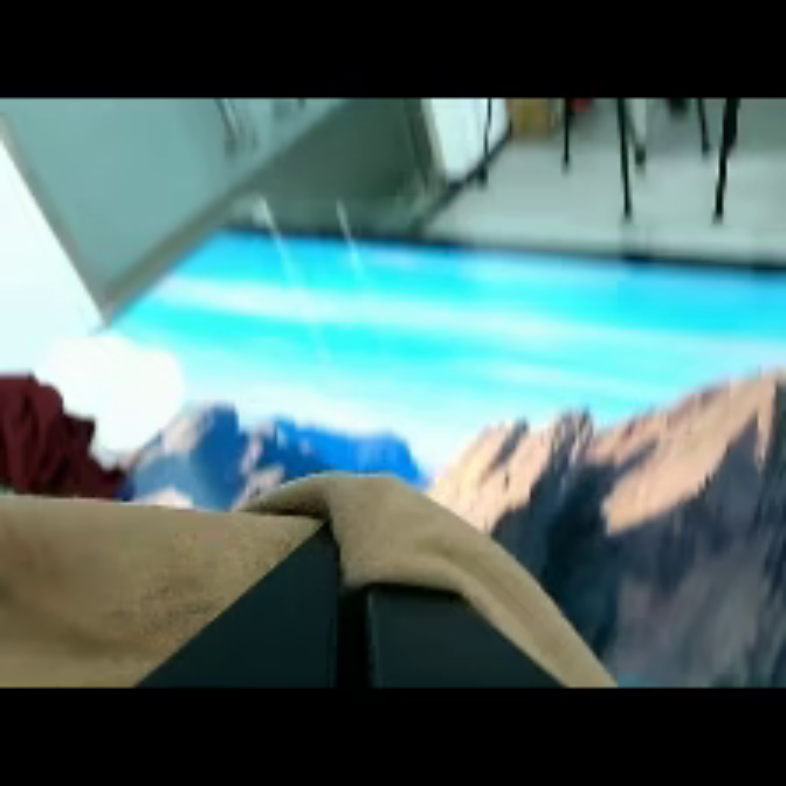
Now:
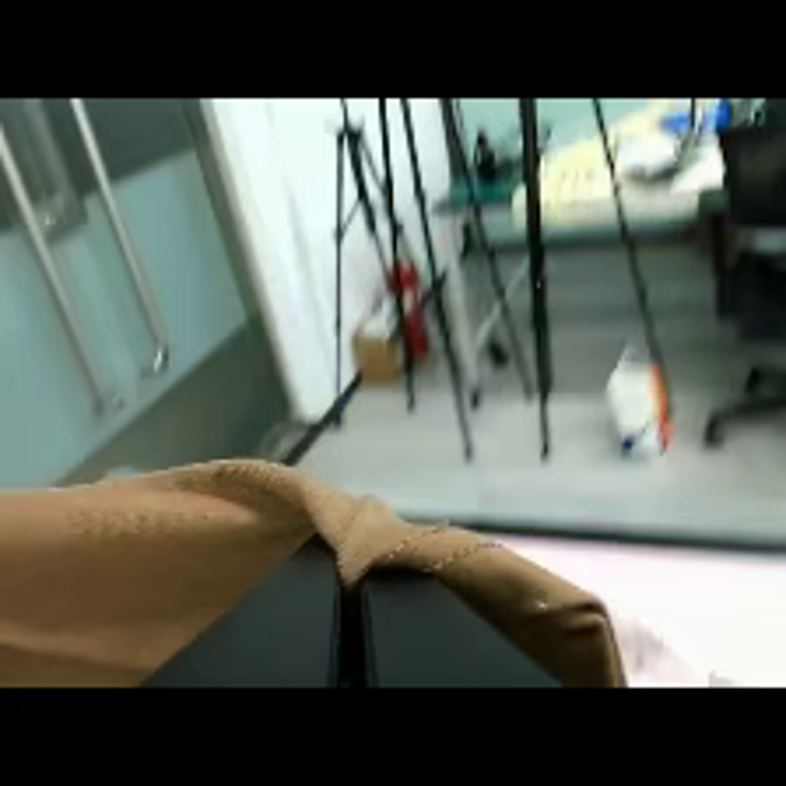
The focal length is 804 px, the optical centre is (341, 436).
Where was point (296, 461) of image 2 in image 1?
[432, 219]
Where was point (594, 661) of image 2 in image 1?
on the gripper
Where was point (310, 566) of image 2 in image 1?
on the gripper
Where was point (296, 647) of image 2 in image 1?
on the gripper
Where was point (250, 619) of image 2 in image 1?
on the gripper
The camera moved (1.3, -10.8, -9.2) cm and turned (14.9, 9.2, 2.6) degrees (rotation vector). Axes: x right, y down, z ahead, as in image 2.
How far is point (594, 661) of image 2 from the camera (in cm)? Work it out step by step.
Match in image 1: it moves with the camera, so can't triangulate
Depth ≈ 10.5 cm
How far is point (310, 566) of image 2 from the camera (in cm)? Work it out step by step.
Match in image 1: it moves with the camera, so can't triangulate
Depth ≈ 13.9 cm
